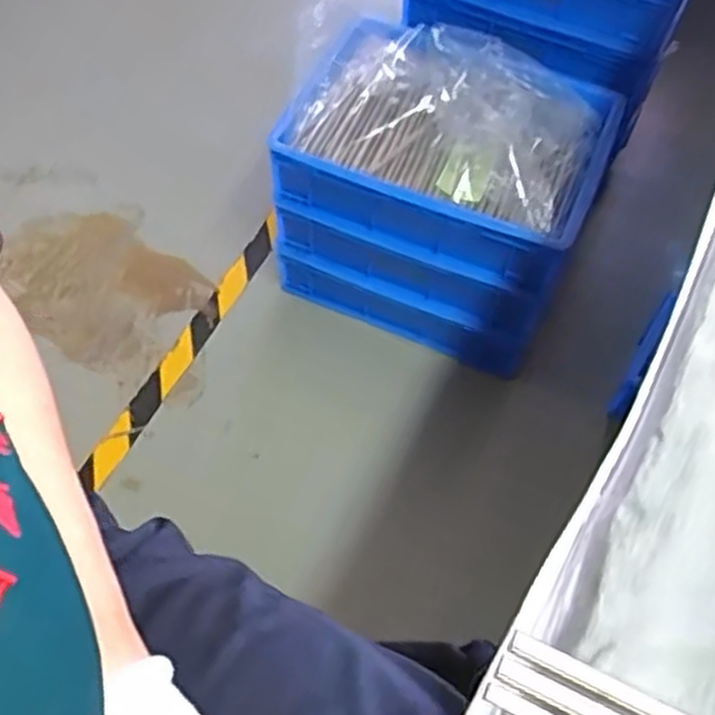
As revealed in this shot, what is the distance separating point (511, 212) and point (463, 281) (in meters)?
0.13

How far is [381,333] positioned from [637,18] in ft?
1.85

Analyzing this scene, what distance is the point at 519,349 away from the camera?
109.8 cm

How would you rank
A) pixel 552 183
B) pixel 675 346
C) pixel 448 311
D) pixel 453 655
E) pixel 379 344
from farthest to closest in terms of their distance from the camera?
pixel 379 344 > pixel 448 311 > pixel 552 183 > pixel 453 655 > pixel 675 346

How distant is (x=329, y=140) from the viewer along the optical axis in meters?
1.00

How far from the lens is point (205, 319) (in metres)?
1.21

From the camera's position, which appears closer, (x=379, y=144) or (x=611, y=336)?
(x=379, y=144)

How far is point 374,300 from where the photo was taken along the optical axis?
1.17m

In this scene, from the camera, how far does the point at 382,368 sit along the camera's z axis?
1217mm

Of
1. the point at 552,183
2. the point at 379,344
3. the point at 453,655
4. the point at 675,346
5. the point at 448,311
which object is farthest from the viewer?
the point at 379,344

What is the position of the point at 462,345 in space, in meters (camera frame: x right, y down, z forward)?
(0.157, -0.018, 1.172)

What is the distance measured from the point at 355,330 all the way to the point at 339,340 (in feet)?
0.10

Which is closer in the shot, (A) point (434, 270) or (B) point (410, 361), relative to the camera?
(A) point (434, 270)

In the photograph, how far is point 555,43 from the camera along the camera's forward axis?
43.74 inches

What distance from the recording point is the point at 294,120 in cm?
101.0

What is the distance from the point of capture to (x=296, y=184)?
103.2cm

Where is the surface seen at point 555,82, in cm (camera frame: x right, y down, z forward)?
(26.3, -36.5, 104.3)

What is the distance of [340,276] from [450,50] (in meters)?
0.34

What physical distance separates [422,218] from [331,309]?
298 mm

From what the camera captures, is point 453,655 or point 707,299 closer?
point 707,299

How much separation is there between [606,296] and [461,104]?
362 mm

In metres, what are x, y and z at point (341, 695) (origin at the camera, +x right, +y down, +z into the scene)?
(-0.007, 0.138, 0.324)

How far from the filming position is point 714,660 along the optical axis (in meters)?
0.27
